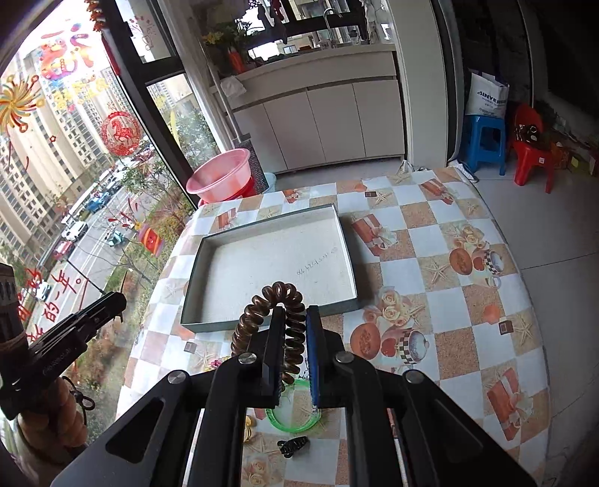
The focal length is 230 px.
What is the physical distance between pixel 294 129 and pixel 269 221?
3.926 ft

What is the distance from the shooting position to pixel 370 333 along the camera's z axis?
0.290 meters

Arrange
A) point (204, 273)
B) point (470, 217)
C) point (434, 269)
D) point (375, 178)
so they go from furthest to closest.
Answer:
1. point (375, 178)
2. point (204, 273)
3. point (470, 217)
4. point (434, 269)

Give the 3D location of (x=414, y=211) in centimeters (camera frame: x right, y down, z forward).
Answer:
(23.7, -8.7, 40.1)

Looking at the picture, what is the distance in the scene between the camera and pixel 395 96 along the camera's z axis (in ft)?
3.497

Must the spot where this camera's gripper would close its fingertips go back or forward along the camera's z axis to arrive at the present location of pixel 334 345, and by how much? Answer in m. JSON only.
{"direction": "back", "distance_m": 0.044}

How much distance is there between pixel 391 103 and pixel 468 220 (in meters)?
1.206

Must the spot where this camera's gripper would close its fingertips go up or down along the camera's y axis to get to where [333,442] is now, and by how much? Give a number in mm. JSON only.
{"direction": "down", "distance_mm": 191}

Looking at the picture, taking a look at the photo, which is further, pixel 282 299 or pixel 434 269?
pixel 434 269

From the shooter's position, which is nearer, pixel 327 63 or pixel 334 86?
pixel 327 63

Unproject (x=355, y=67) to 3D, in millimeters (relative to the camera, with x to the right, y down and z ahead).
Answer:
(356, -1090, 968)

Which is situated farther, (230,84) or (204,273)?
(230,84)

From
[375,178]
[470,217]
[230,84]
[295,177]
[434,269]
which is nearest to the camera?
[434,269]

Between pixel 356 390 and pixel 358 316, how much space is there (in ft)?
0.885

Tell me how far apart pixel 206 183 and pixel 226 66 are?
83.1 cm

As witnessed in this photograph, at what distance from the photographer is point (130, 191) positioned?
86.7 cm

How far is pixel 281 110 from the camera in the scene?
1.266 metres

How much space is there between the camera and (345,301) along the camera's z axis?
0.297 metres

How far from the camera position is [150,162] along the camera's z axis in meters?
0.981

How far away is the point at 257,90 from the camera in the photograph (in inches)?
45.56

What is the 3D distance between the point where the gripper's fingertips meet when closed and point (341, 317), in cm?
20.9

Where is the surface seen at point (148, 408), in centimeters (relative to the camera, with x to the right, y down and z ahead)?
(-4.3, 4.5, 4.6)

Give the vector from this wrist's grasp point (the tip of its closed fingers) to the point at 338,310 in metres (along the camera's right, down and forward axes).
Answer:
(0.063, 0.042, 0.187)

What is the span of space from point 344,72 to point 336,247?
123.4 cm

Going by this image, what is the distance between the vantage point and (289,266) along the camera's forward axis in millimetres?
403

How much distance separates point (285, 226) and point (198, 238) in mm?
231

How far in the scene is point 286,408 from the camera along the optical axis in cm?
25.4
